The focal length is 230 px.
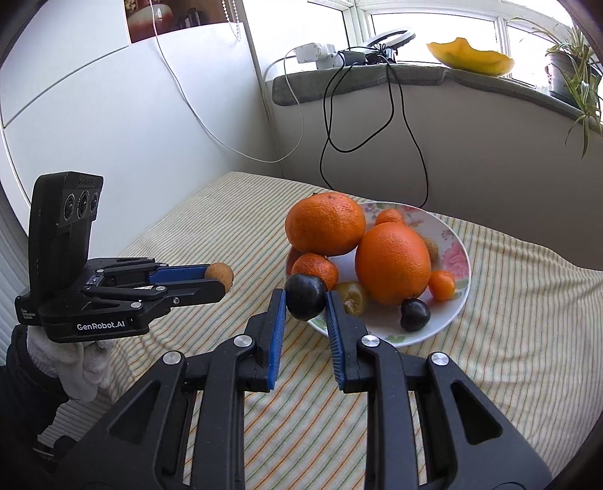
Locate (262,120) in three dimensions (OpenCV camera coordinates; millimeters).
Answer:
(-113, -325, 579)

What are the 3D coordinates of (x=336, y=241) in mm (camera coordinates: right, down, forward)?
(28, 3, 189)

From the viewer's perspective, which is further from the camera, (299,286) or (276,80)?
(276,80)

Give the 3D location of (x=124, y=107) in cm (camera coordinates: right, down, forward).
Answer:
(-34.6, -25.1, 29.5)

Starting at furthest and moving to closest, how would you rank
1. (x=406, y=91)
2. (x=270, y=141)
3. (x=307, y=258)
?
(x=270, y=141), (x=406, y=91), (x=307, y=258)

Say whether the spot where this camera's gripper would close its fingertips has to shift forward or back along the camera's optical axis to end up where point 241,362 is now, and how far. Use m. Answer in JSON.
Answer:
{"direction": "back", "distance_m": 0.059}

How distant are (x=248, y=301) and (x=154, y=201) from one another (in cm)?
35.1

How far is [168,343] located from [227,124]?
49.8 cm

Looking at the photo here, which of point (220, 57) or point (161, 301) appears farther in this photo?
point (220, 57)

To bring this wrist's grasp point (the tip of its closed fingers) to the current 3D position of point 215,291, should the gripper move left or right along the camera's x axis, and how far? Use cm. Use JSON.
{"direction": "left", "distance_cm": 6.6}

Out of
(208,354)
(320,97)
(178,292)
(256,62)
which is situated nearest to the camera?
(208,354)

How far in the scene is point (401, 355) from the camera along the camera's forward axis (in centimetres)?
7.2

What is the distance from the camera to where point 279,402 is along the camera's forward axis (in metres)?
0.148

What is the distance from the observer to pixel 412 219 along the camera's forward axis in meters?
0.243

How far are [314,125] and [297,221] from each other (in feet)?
1.338

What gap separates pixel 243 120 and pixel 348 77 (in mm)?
288

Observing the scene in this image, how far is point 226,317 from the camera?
22.3cm

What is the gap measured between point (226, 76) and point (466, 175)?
22.95 inches

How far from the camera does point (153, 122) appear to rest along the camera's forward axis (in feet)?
1.179

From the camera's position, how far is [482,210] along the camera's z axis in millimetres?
378

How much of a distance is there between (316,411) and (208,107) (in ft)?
1.896

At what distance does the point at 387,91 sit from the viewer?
14.12 inches

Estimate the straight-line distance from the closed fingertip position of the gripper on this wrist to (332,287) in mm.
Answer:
59

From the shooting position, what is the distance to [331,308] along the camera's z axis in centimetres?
10.3

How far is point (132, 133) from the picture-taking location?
332 mm

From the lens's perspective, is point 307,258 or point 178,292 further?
point 307,258

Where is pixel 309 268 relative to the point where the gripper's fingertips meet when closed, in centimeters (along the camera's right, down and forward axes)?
(0.4, -1.3, 5.1)
